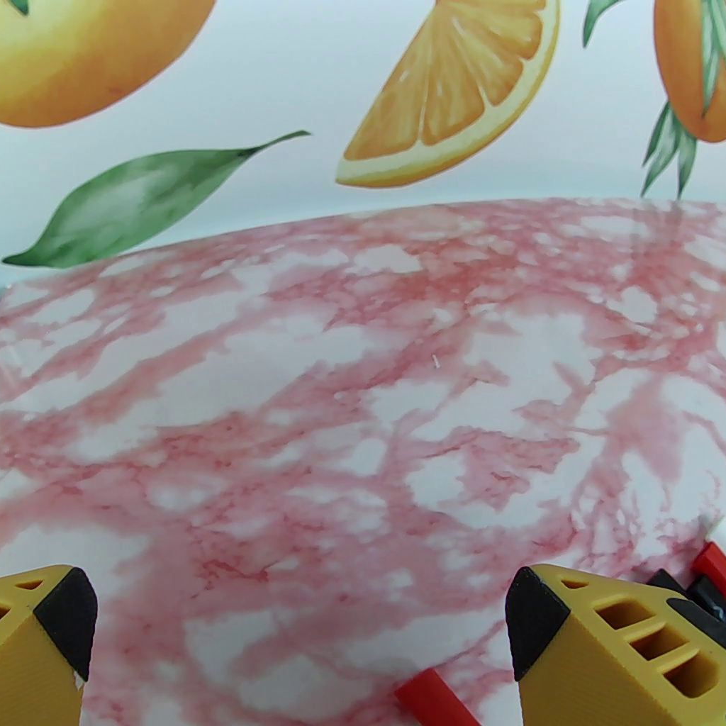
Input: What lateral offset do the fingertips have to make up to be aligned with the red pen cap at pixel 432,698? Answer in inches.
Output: 1.9 inches to the right, more or less.
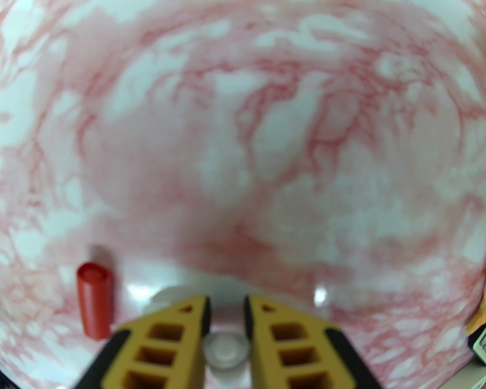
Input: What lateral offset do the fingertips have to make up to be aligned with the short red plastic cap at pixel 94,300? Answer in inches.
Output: 2.4 inches to the left, more or less.
